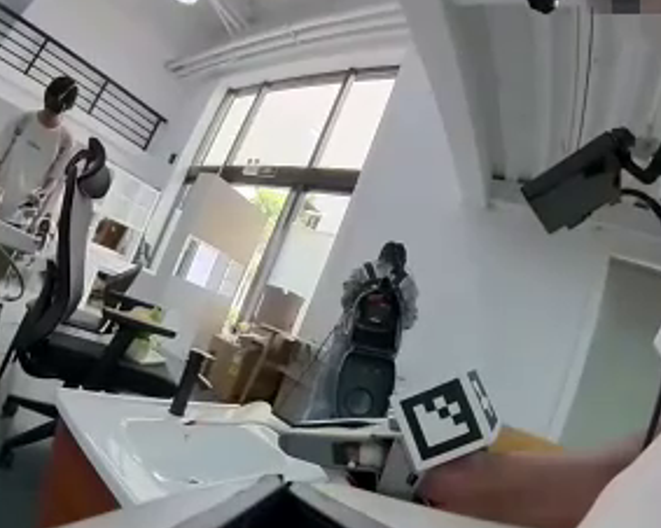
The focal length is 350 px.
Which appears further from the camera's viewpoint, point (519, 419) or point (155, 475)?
point (519, 419)

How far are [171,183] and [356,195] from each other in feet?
11.363

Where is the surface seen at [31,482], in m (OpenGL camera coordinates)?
(-0.954, -0.689, -0.757)

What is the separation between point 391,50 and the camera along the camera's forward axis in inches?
179.32

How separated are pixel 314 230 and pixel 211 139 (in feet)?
10.379

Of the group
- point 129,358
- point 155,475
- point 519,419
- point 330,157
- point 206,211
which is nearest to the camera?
point 155,475

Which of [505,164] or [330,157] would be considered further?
[330,157]

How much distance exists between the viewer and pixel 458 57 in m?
1.761

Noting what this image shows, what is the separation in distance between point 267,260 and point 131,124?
4164 mm

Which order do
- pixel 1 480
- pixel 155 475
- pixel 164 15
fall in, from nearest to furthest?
pixel 155 475 < pixel 1 480 < pixel 164 15

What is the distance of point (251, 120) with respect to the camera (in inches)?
222.80

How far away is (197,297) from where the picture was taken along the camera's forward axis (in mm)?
3588

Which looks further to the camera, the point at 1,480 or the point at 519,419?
the point at 519,419

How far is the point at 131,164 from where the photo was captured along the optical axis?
5.732m

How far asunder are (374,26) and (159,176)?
4157 mm

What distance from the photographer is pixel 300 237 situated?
171.23 inches

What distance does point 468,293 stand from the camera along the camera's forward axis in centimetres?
293.7

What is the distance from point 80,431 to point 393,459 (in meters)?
0.576

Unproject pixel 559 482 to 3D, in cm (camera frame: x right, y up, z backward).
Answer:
(17.9, -15.7, -21.7)

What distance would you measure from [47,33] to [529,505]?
23.423ft

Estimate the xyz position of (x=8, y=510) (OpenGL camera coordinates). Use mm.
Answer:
(-895, -678, -595)

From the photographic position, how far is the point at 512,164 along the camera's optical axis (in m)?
2.839

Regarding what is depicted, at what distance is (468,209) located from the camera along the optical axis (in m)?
3.209
